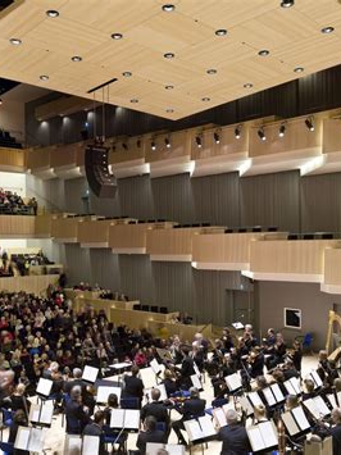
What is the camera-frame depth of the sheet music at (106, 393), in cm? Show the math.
Edges: (96, 394), (121, 394)
True size across the line of sight ≈ 37.8 cm
Apparent size = 121 - 96 = 25 px
Focal length ≈ 500 px
Depth = focal length · true size / apparent size = 500 · 37.8 / 25 = 756.0 cm
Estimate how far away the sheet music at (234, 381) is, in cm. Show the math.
Edges: (230, 374), (236, 391)
True size across the line of sight ≈ 28.3 cm
Apparent size = √((236 - 230)² + (391 - 374)²) = 18 px
Depth = focal length · true size / apparent size = 500 · 28.3 / 18 = 786.1 cm
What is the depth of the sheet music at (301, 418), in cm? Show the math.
Edges: (295, 407), (306, 430)
True size across the line of sight ≈ 30.5 cm
Apparent size = √((306 - 295)² + (430 - 407)²) = 25 px
Depth = focal length · true size / apparent size = 500 · 30.5 / 25 = 610.0 cm
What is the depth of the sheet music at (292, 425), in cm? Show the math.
Edges: (284, 412), (296, 435)
True size across the line of sight ≈ 30.9 cm
Apparent size = √((296 - 284)² + (435 - 412)²) = 26 px
Depth = focal length · true size / apparent size = 500 · 30.9 / 26 = 594.2 cm
